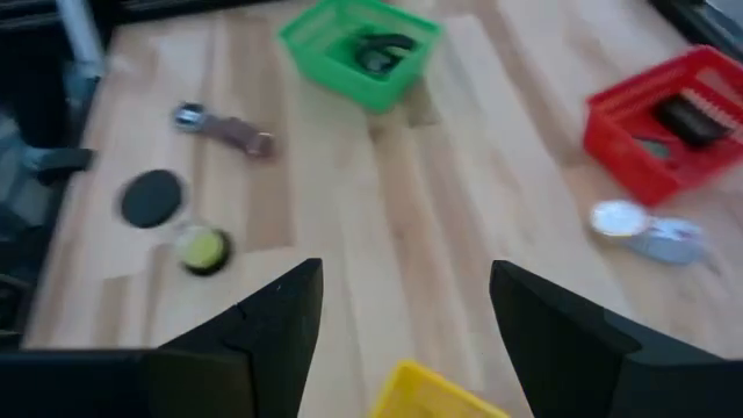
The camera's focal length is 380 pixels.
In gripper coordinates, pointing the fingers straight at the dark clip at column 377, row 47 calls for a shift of 0.2 inches to the left and 3.1 inches up.
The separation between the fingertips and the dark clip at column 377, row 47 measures 15.1 inches.
